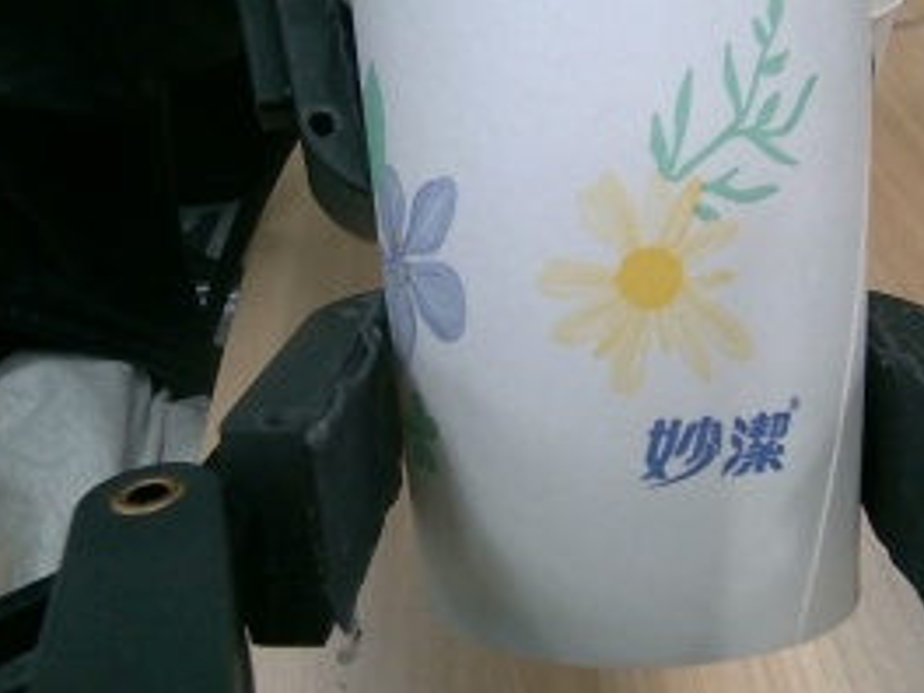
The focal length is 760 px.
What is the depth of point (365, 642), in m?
0.226
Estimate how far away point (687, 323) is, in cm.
7.5
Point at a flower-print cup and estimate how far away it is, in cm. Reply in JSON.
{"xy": [614, 33], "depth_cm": 7.0}
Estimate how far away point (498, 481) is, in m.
0.082
